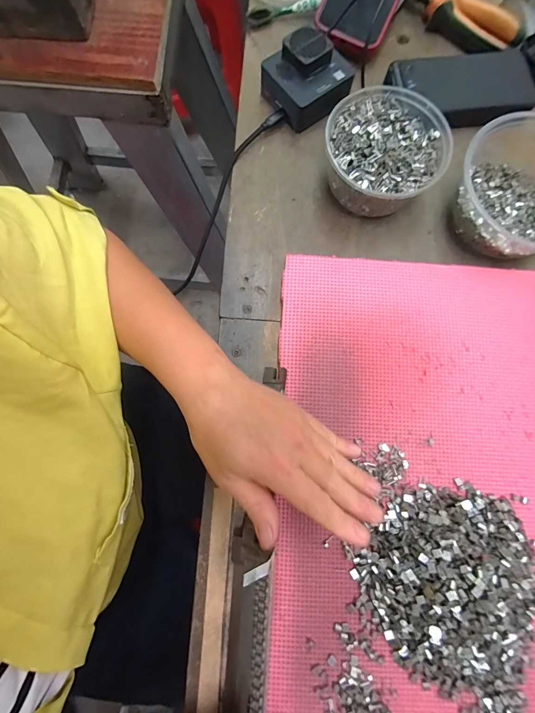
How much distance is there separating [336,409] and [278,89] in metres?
0.34

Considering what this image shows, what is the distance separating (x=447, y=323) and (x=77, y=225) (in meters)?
0.34

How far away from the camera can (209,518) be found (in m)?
0.28

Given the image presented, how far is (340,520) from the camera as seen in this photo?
0.21 metres

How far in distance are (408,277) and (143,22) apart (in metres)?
0.49

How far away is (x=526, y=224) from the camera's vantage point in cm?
32.9

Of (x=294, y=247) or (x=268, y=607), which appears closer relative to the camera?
(x=268, y=607)

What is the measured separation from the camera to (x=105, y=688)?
40.3 centimetres

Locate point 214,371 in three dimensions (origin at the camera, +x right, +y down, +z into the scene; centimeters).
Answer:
(-3.9, 1.1, 23.4)

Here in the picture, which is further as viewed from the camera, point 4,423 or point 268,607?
point 268,607

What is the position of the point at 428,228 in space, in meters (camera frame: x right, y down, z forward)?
(0.172, -0.137, 0.337)

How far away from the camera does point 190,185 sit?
58.3 cm

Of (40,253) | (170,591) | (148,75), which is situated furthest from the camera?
(170,591)

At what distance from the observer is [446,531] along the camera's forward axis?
25.1cm

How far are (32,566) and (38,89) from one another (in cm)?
56.3

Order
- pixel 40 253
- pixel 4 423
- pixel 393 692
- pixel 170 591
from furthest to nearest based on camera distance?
pixel 170 591 > pixel 393 692 > pixel 40 253 > pixel 4 423

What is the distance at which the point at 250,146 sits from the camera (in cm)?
34.7

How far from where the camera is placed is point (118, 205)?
112.1 cm

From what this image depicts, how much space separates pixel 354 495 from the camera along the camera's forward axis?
231 millimetres

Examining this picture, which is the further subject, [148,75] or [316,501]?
[148,75]

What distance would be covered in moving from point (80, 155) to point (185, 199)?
62.3 centimetres

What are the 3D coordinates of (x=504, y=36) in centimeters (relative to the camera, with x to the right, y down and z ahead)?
(28.4, -38.5, 37.6)

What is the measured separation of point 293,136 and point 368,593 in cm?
45.3
